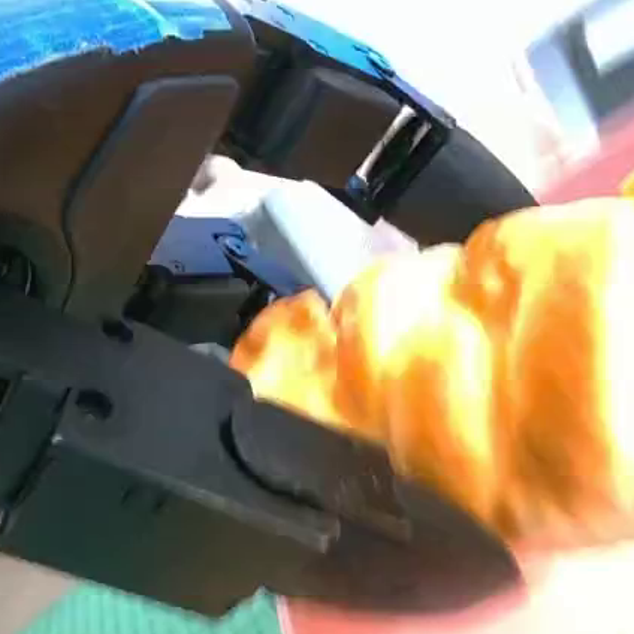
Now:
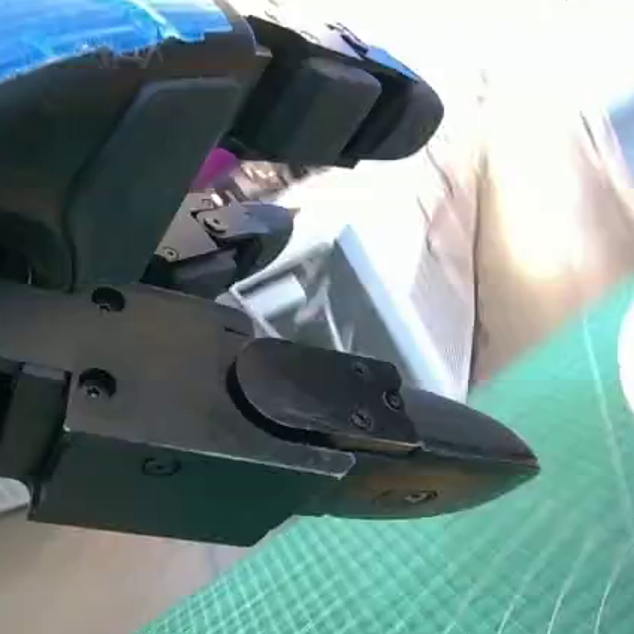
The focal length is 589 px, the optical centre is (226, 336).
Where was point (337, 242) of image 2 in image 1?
[271, 216]
